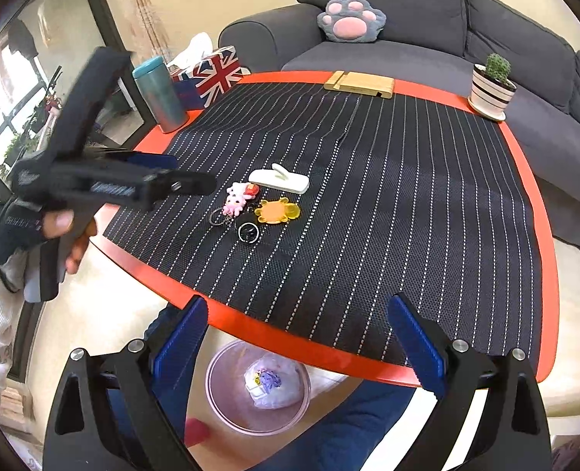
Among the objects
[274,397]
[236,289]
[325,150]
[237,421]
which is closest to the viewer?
[236,289]

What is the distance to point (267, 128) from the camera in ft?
1.069

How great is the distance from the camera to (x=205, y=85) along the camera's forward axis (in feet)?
1.308

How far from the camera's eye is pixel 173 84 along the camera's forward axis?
13.57 inches

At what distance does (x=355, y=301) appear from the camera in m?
0.185

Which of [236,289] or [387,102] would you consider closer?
[236,289]

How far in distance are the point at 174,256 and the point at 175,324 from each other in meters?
0.175

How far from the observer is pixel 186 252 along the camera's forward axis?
23.8 cm

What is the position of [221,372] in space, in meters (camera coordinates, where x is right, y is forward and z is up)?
(-0.154, 0.451, -0.305)

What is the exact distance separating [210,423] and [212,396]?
0.270m

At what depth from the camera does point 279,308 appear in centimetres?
19.3

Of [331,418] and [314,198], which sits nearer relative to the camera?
[314,198]

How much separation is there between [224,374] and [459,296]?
50.5 cm

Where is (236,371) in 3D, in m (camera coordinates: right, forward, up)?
(-0.138, 0.523, -0.348)

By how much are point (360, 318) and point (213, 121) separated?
1.312 ft

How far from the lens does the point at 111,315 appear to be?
0.772 m

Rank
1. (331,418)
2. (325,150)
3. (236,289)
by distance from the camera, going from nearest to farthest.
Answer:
(236,289) → (325,150) → (331,418)

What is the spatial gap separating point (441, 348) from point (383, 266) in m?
0.135

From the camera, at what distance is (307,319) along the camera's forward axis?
0.184 meters

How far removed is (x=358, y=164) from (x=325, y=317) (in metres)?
0.176

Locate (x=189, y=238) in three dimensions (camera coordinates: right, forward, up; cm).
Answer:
(-11.1, 24.7, -0.3)

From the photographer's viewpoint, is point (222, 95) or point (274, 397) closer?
point (222, 95)

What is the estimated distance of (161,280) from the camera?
22.6 cm
